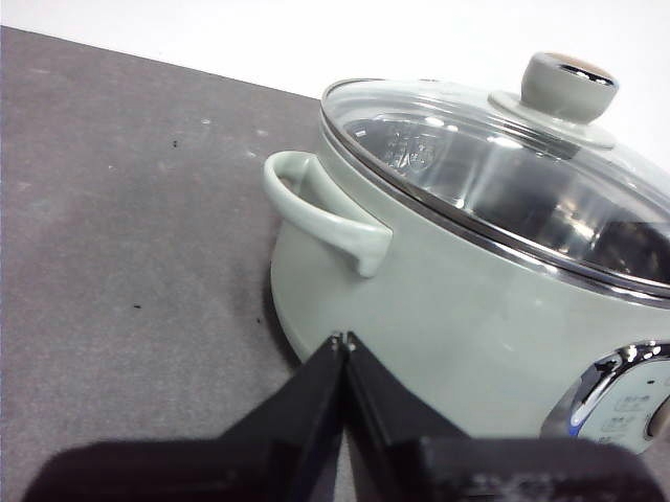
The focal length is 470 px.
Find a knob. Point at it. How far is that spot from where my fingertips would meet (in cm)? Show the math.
Where the fingertips would meet: at (342, 347), depth ≈ 13.3 cm
Knob: at (563, 88), depth ≈ 23.3 cm
Ahead = object depth - fingertip depth = 23.3 - 13.3 = 10.0 cm
Right of the fingertips ≈ 10.8 cm
Down from the fingertips ≈ -10.7 cm
Distance = √(ahead² + right² + down²) = √(10.0² + 10.8² + (-10.7)²) = 18.2 cm
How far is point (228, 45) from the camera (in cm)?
69.7
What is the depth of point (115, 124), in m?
0.478
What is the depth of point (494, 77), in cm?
80.7
